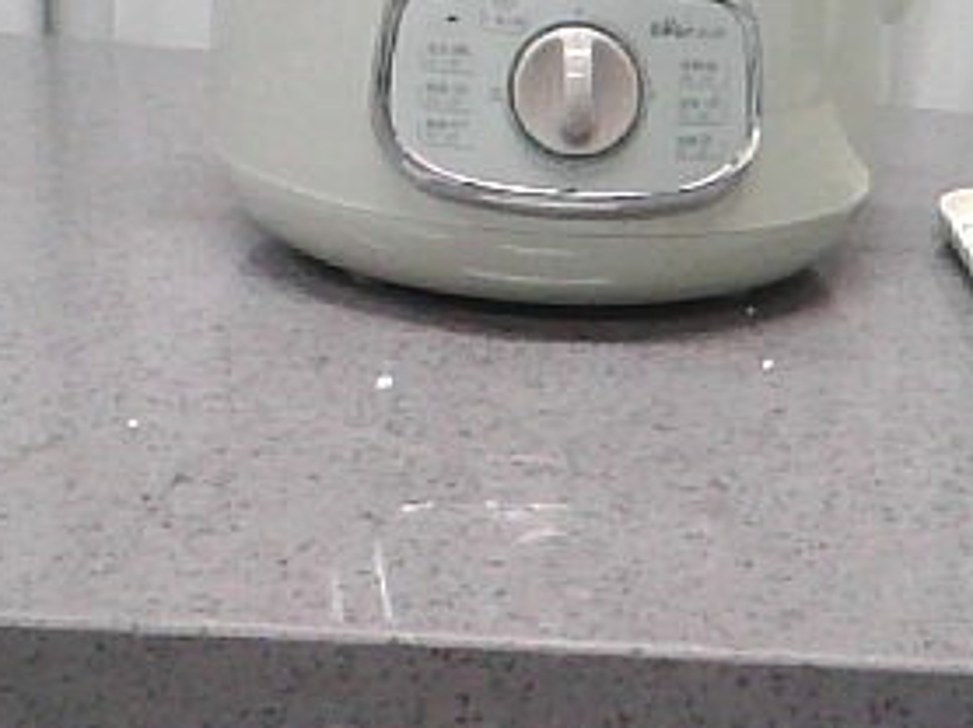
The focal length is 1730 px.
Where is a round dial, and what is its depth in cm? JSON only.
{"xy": [572, 89], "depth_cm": 51.4}
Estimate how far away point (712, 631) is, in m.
0.395
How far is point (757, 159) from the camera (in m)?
0.561
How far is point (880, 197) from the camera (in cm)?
77.8
